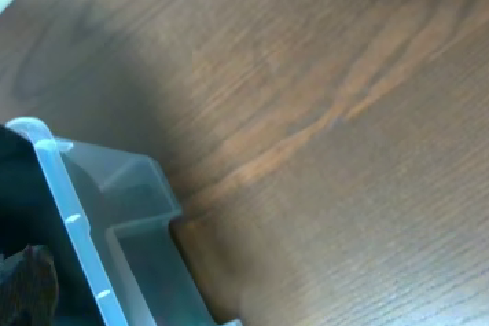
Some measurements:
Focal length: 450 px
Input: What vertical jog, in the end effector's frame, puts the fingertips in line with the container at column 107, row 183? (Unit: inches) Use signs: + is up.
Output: -4
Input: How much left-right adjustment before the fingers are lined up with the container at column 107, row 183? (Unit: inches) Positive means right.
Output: -5
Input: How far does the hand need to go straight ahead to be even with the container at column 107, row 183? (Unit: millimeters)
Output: 214
